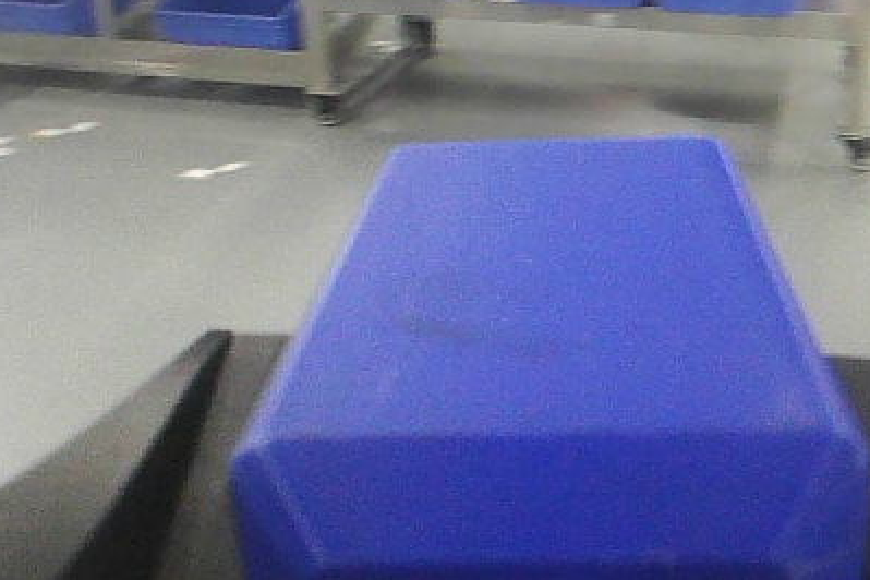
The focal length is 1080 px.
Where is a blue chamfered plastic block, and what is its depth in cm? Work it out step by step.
Position in the image: (552, 450)
Endpoints: (240, 448), (864, 448)
Apparent size = 864 − 240 = 624 px
Real size ≈ 4.5 cm
Depth = focal length × real size ÷ apparent size = 1080 × 4.5 ÷ 624 = 7.8 cm
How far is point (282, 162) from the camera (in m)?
2.607
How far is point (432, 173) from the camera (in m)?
0.124
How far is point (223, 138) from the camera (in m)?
2.703
